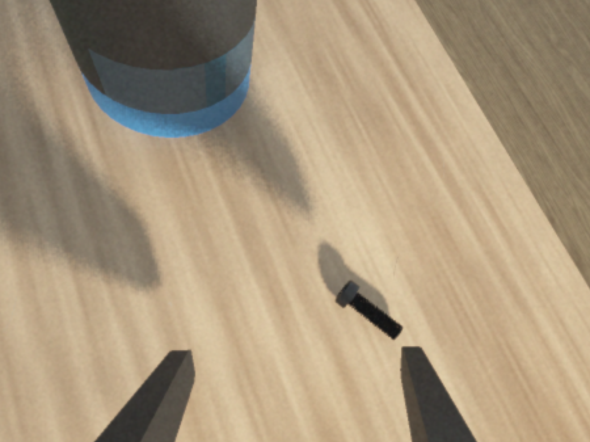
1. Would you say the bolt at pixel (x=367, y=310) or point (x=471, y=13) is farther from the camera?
point (x=471, y=13)
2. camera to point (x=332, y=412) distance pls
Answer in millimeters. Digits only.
138
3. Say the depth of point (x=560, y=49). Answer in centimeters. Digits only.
149.1
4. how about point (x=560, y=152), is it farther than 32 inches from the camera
Yes
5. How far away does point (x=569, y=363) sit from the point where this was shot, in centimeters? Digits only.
15.5
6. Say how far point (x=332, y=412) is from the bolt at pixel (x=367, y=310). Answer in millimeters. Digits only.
33
